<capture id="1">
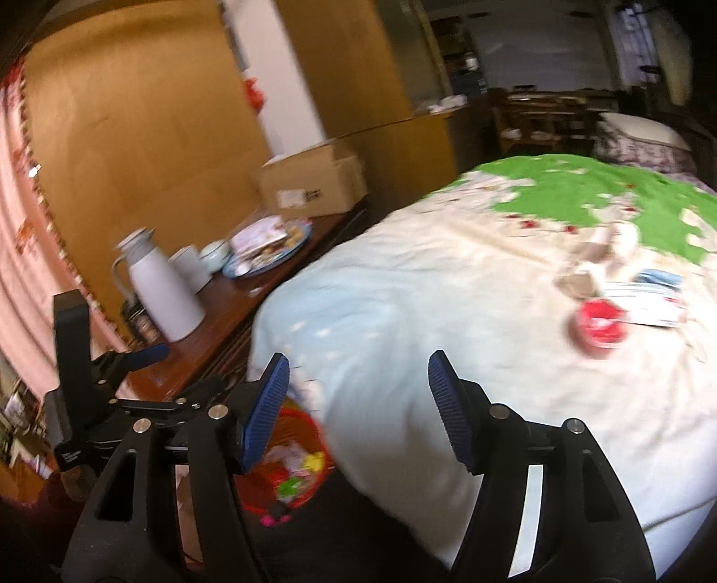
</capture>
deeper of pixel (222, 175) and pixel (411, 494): Pixel (222, 175)
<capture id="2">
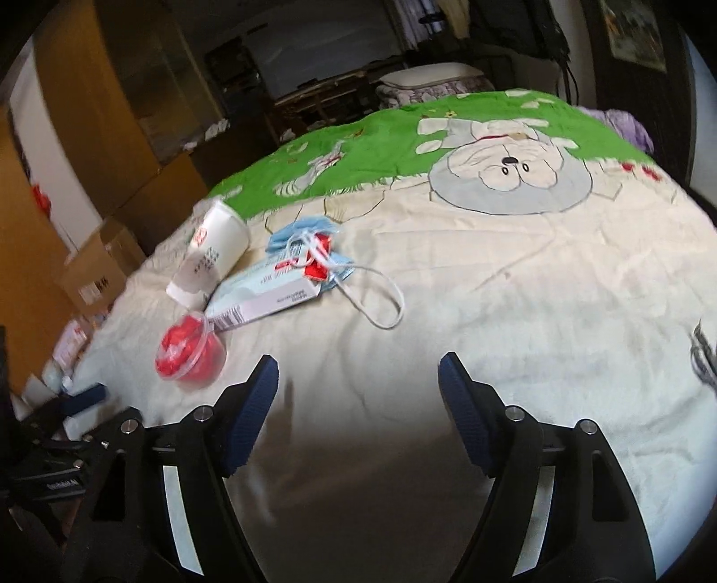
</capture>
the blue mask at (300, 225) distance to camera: 184 mm
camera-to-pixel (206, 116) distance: 1301 mm
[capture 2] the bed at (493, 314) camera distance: 129 mm
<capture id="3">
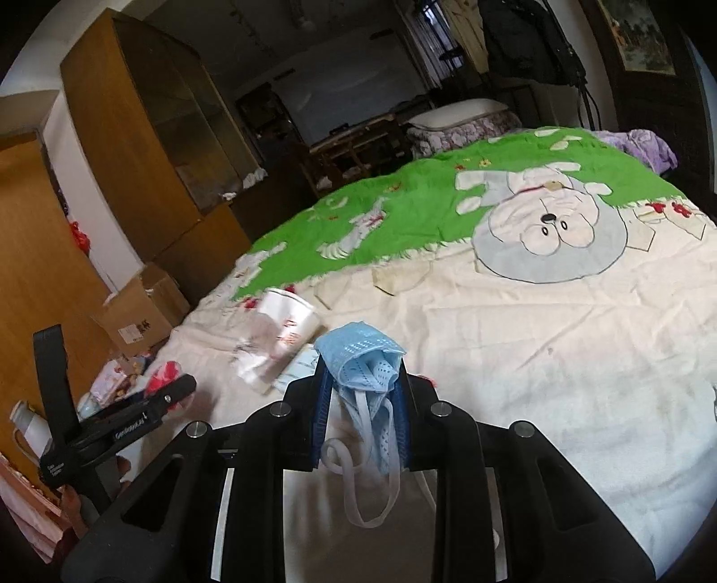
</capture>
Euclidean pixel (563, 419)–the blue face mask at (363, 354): 110 mm
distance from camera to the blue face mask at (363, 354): 103 mm
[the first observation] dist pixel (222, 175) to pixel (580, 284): 1202 mm
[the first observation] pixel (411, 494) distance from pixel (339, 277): 303 mm
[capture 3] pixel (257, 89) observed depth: 3046 mm
